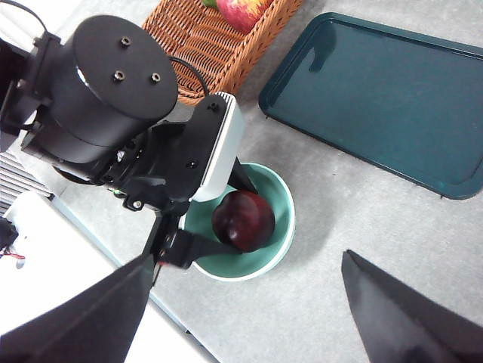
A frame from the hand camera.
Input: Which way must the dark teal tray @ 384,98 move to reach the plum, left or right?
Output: left
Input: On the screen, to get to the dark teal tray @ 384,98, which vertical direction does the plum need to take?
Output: up
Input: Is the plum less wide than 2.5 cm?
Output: No.
